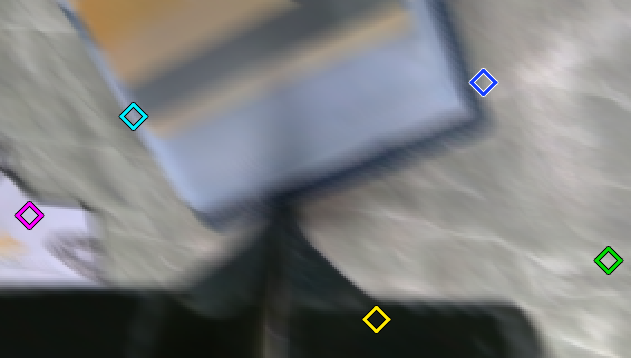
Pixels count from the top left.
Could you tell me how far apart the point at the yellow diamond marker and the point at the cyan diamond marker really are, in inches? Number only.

4.6

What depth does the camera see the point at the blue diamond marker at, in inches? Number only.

4.9

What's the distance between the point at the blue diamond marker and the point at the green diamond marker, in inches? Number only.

3.1

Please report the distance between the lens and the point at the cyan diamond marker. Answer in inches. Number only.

5.0

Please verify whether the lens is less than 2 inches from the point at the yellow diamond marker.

yes

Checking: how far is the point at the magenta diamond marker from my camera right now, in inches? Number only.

6.4

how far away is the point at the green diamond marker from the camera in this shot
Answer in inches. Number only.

5.8

